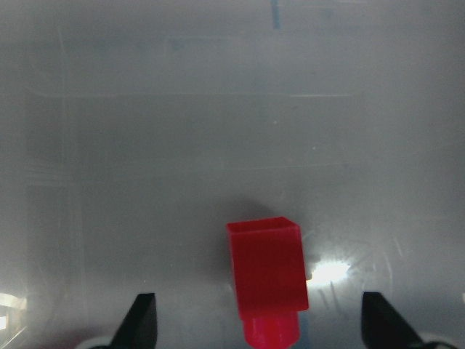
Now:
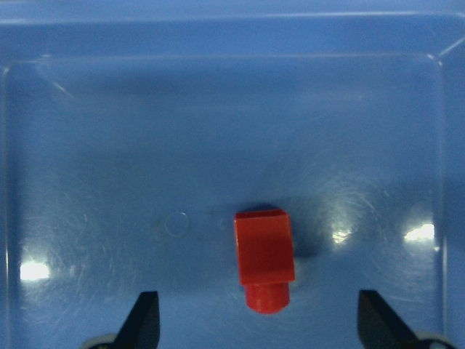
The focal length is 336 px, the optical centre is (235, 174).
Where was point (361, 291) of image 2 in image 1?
on the gripper
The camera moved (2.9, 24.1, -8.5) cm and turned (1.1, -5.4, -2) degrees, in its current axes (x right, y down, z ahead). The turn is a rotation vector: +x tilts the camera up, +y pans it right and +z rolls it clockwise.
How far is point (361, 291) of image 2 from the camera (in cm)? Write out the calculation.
In image 1: it moves with the camera, so can't triangulate
Estimated depth ≈ 14.3 cm
